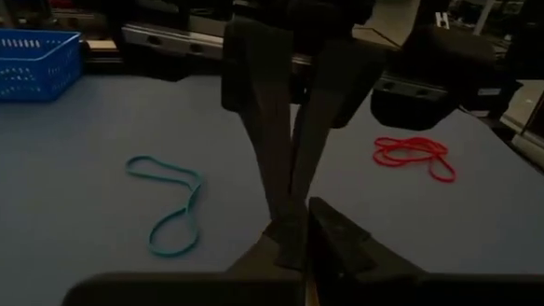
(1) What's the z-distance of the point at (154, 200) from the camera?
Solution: 249 mm.
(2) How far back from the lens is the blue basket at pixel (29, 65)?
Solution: 346 mm.
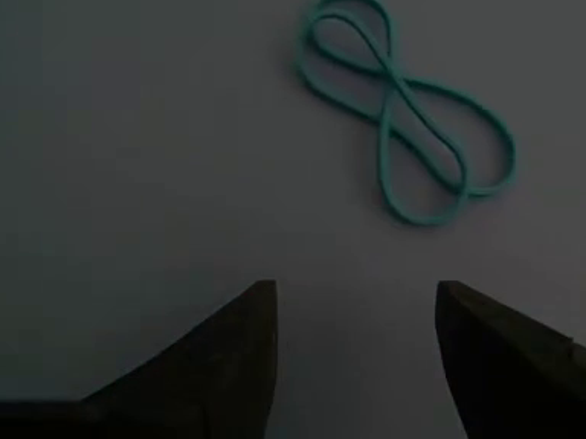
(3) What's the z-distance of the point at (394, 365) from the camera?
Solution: 121 mm.
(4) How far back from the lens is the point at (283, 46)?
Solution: 135 mm.
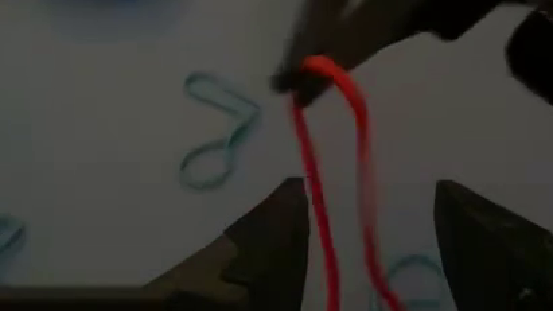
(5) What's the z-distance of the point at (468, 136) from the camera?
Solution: 310 mm.
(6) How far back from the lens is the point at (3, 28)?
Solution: 453 mm.
